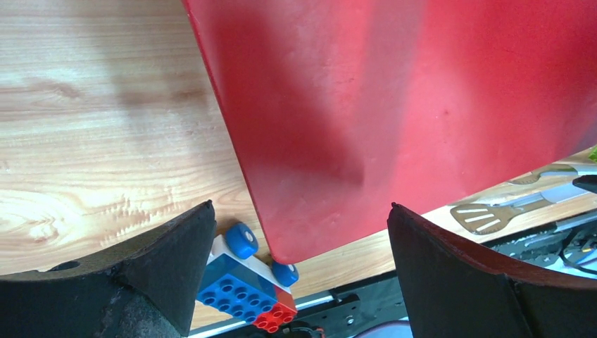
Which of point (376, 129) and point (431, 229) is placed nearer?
point (431, 229)

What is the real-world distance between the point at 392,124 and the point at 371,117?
1.3cm

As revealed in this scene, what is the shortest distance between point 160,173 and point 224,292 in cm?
9.4

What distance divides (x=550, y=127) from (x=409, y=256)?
13.7 cm

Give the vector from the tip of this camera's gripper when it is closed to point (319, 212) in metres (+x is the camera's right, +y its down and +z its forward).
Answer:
(0.009, 0.003, 0.005)

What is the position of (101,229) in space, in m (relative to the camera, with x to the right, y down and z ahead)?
(-0.140, 0.040, 0.208)

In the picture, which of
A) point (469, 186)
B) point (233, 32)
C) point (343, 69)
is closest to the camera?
point (233, 32)

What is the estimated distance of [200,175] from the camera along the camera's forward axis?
0.211 meters

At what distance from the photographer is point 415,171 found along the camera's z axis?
0.535 feet

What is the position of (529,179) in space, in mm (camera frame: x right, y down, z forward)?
(252, 8, 337)

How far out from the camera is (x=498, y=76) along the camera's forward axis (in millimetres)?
149

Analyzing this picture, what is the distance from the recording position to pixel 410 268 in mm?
117

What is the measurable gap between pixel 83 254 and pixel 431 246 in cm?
23.4

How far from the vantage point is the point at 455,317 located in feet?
0.275

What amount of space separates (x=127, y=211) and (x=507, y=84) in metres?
0.243

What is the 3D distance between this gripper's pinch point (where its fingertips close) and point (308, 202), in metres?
0.005

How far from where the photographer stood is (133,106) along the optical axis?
0.559ft

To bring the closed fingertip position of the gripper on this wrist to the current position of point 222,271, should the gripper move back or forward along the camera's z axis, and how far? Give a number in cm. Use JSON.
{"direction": "forward", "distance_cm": 6.3}

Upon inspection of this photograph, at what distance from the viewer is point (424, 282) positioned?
0.104 meters

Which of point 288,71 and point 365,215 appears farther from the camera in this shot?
point 365,215

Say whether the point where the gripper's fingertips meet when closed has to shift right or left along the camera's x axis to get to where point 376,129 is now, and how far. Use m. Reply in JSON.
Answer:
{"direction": "right", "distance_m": 0.035}

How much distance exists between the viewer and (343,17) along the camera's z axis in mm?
110

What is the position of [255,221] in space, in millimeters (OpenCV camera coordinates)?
(-40, 41, 254)

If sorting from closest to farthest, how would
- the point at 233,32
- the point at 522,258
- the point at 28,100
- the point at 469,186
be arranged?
1. the point at 233,32
2. the point at 28,100
3. the point at 469,186
4. the point at 522,258

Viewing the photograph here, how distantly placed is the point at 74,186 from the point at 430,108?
209 mm

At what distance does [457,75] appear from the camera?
0.141 meters

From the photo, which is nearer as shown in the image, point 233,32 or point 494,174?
point 233,32
